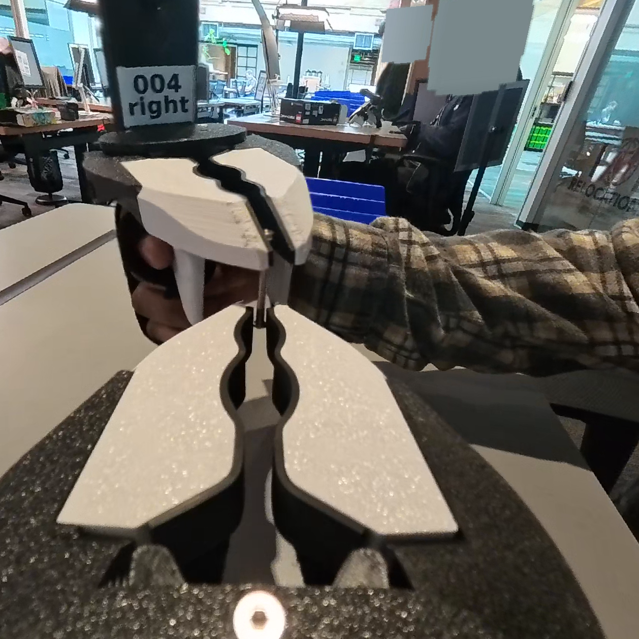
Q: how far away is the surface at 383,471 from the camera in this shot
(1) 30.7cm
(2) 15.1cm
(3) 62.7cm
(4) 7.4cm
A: (4) 7.4cm
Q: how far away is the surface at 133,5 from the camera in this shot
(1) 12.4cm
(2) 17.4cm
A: (2) 17.4cm
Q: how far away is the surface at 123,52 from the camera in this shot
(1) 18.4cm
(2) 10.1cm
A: (1) 18.4cm
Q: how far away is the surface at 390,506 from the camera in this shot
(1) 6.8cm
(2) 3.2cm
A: (1) 6.8cm
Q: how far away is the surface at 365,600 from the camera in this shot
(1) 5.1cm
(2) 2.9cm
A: (1) 5.1cm
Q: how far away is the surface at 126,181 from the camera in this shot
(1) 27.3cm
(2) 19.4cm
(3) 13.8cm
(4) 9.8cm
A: (3) 13.8cm
